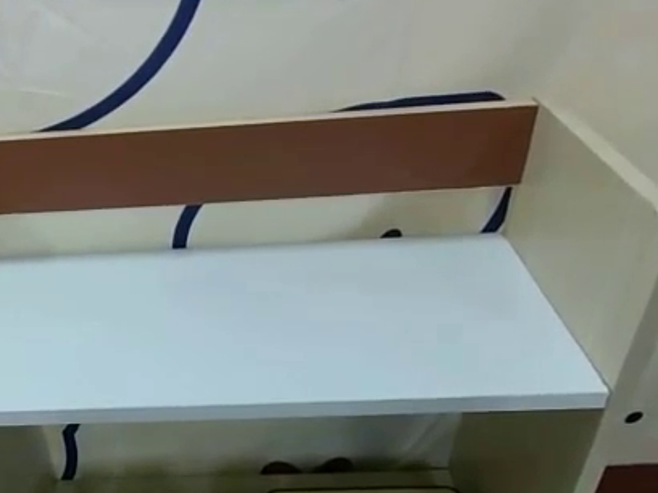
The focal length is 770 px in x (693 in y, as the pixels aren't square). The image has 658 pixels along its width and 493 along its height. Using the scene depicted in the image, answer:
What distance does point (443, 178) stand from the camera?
0.553m

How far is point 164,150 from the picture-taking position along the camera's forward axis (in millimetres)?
523

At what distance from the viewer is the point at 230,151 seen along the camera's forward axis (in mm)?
528

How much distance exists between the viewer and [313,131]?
535mm

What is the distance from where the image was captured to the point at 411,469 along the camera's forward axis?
2.410 feet

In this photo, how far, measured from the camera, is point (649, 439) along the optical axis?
2.476 feet

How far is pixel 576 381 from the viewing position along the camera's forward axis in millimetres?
539
